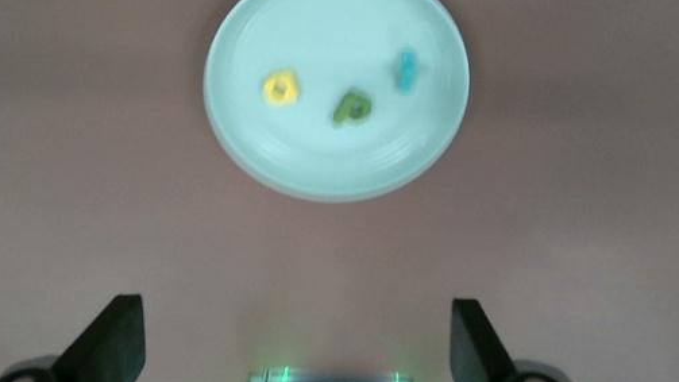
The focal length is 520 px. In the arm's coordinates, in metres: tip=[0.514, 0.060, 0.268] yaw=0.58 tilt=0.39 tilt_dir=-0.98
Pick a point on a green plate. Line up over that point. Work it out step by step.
Green plate: at (308, 10)
Where the gripper would land: (316, 31)
Offset right in the picture ≈ -0.006 m
Offset up in the picture ≈ 0.017 m
Picture right, in the arm's axes = (cos(yaw), sin(yaw)) = (cos(0.58), sin(0.58)) = (0.836, 0.548)
Picture up, in the arm's axes = (-sin(yaw), cos(yaw)) = (-0.548, 0.836)
Move = offset right * picture right + offset up * picture up = -0.006 * (0.836, 0.548) + 0.017 * (-0.548, 0.836) = (-0.014, 0.011) m
Goal = tip + move = (0.514, 0.060) + (-0.014, 0.011) = (0.500, 0.071) m
Distance to move = sqrt((-0.014)^2 + 0.011^2) = 0.018 m
Lined up already (within 0.02 m)? 0.018 < 0.02, so yes
